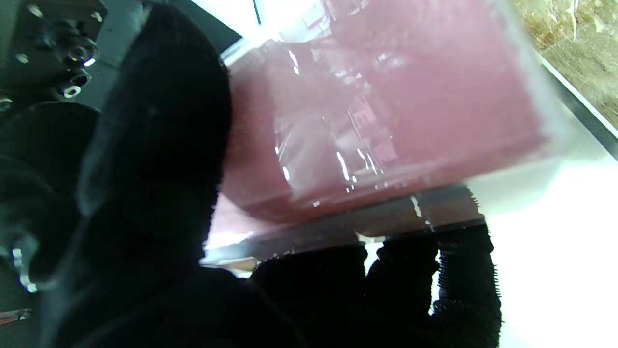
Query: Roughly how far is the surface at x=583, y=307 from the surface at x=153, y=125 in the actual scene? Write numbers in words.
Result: twenty-four inches
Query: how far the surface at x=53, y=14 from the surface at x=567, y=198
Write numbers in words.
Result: twenty-five inches
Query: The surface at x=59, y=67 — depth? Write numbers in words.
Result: six inches
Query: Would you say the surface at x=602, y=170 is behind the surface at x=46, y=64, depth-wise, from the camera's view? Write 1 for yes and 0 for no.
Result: 1
